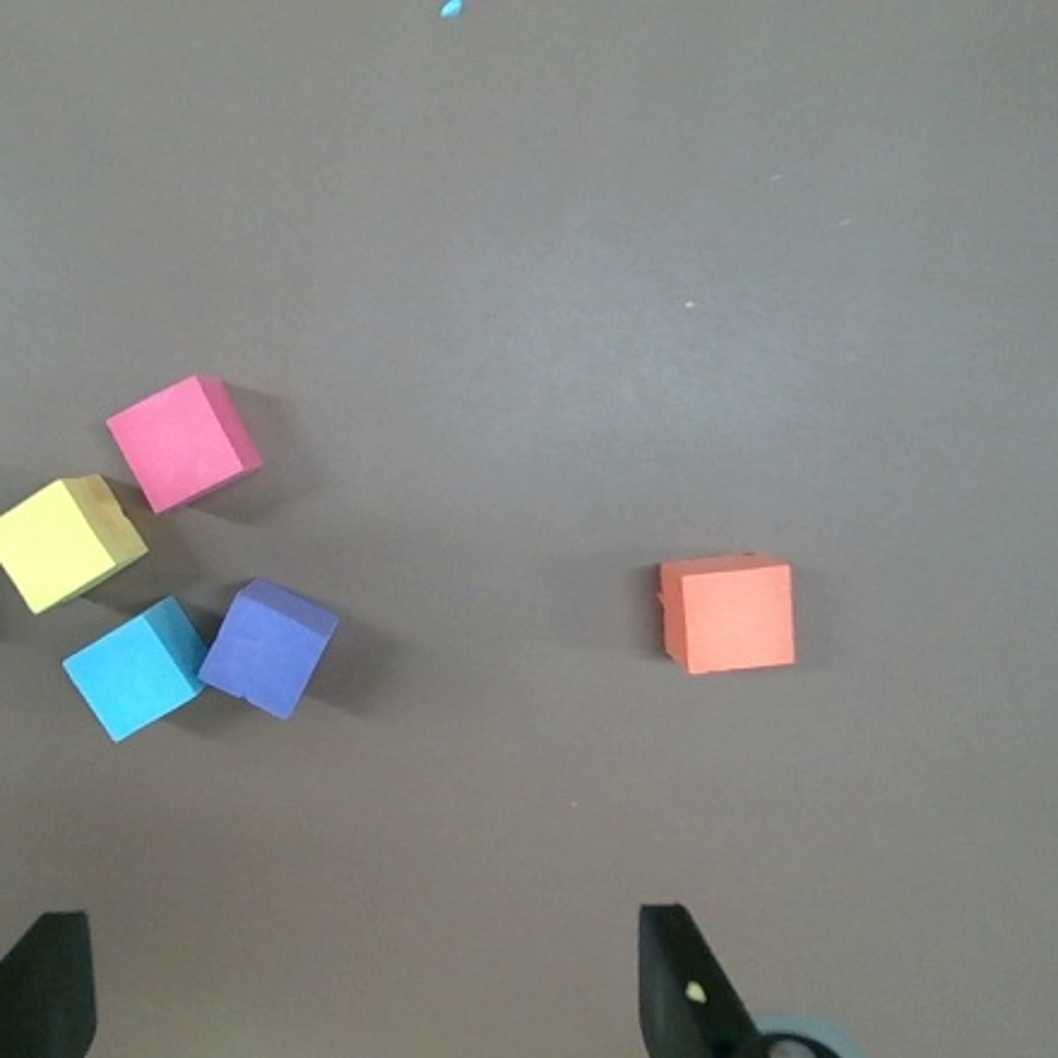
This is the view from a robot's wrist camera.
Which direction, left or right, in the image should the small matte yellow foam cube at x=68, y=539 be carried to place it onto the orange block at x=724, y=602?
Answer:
right
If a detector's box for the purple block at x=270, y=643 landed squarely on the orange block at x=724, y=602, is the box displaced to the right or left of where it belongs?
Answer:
right
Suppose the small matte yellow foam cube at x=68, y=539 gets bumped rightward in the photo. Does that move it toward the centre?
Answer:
yes
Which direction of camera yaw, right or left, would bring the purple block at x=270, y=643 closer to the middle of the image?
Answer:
left
